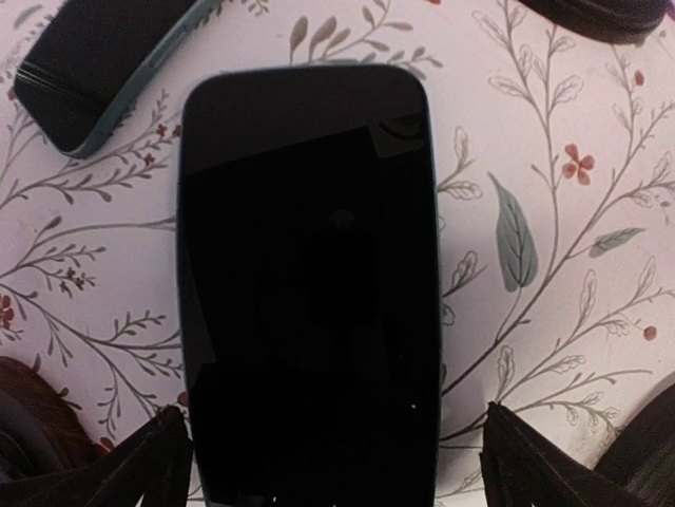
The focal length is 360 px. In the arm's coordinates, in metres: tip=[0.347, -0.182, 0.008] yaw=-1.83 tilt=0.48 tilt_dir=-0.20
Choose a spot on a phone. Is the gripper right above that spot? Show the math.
Phone: pixel (306, 285)
Where the gripper would land: (335, 430)
Offset right in the image ≈ -0.007 m
Offset up in the image ≈ 0.043 m
Image right, in the arm's axes = (cos(yaw), sin(yaw)) = (cos(-1.83), sin(-1.83)) = (-0.256, -0.967)
Image up, in the arm's axes = (-sin(yaw), cos(yaw)) = (0.967, -0.256)
Move = offset right × image right + offset up × image up = -0.007 × (-0.256, -0.967) + 0.043 × (0.967, -0.256) = (0.043, -0.004) m
Goal = tip + move = (0.347, -0.182) + (0.043, -0.004) = (0.390, -0.186) m
Distance to move = √(0.043² + (-0.004)²) = 0.043 m
Lined up (within 0.02 m)? 0.043 ≥ 0.02, so no
